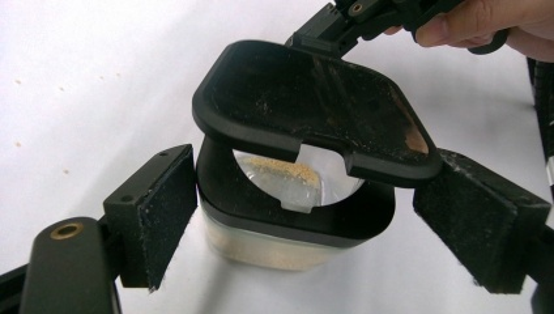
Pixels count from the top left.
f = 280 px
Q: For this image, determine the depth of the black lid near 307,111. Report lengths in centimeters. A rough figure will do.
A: Approximately 8 centimeters.
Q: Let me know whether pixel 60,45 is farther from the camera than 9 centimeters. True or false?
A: True.
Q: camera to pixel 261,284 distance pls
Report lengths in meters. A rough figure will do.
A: Approximately 0.16 meters.
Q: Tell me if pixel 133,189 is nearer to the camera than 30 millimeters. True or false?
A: False.
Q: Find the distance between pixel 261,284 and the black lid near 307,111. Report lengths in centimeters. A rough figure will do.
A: Approximately 12 centimeters.
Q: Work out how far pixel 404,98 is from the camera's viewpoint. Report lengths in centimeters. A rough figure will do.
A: Approximately 10 centimeters.
